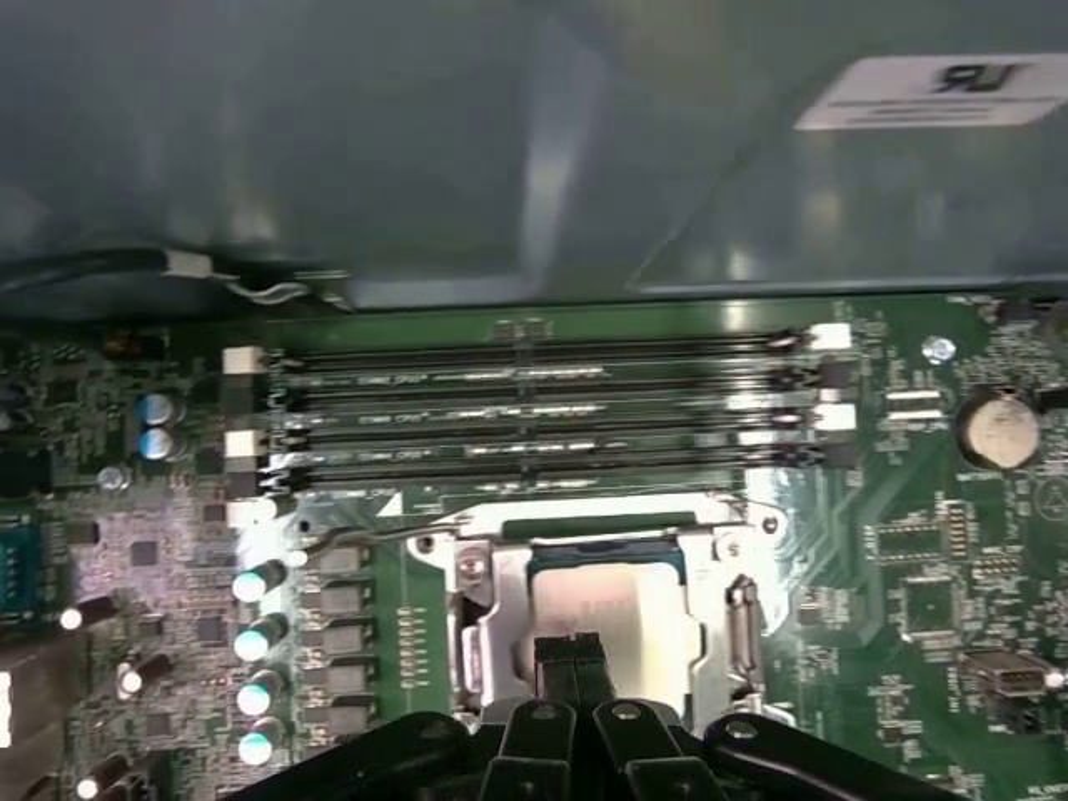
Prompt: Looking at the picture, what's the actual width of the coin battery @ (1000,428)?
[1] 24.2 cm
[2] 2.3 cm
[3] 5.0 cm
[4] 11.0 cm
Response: 2

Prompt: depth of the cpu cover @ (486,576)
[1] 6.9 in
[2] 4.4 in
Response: 1

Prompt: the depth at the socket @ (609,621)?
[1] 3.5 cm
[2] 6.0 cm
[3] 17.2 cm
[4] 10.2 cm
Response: 3

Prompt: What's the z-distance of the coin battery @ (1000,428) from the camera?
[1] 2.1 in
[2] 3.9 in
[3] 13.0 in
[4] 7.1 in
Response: 4

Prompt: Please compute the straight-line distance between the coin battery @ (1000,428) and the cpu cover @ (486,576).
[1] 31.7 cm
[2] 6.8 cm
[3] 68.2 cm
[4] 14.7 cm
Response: 4

